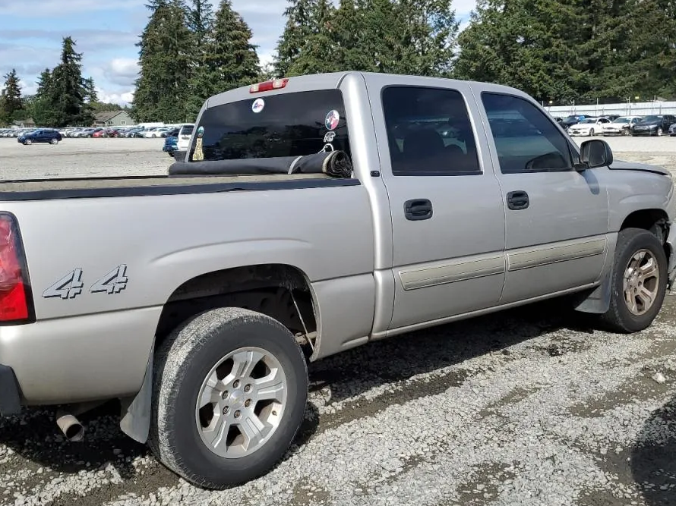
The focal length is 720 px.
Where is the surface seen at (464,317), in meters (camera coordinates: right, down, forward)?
(0.78, 0.40, 4.51)

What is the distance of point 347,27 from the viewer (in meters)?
67.7

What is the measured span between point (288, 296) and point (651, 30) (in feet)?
246

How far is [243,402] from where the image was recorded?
3.31 meters

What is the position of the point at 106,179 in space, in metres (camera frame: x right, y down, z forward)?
(-1.42, -0.45, 4.37)

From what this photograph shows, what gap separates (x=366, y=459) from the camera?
361cm

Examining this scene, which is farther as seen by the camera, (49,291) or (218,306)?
(218,306)

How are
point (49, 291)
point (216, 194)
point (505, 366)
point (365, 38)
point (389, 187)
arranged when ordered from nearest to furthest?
point (49, 291), point (216, 194), point (389, 187), point (505, 366), point (365, 38)

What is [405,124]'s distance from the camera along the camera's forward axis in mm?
4204

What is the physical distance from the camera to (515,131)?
4896 mm

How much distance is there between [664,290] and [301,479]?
3.89m

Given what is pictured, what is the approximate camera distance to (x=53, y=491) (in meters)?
3.22

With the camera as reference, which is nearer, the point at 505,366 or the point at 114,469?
the point at 114,469

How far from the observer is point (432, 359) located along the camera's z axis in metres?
5.16

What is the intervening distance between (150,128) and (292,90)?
77.3 meters

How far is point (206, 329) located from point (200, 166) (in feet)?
6.35

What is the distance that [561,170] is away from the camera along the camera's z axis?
5068 millimetres

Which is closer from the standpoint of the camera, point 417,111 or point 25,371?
point 25,371

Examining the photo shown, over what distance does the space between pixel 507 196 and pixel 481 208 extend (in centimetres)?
28

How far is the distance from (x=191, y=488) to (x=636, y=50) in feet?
237

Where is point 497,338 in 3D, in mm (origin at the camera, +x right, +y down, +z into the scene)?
(1239, 669, 5683)

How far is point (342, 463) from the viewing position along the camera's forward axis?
141 inches

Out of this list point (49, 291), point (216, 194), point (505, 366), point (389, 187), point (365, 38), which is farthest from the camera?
point (365, 38)
